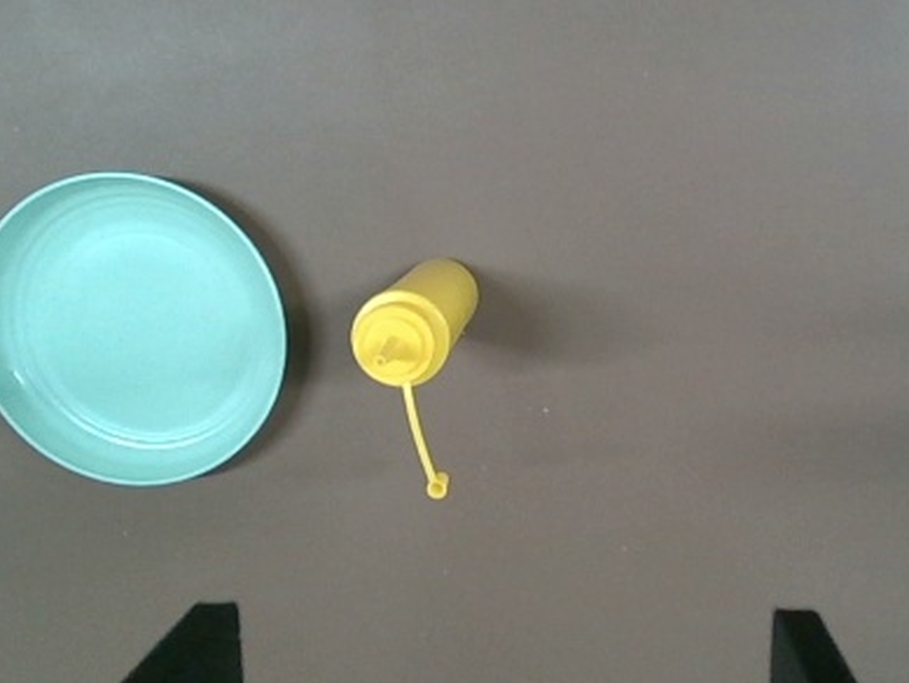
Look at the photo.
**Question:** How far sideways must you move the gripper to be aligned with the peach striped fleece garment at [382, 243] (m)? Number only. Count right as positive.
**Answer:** not in frame

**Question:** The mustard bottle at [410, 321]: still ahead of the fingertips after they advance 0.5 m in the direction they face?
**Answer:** no

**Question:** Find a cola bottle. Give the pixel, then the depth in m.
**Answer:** not in the image

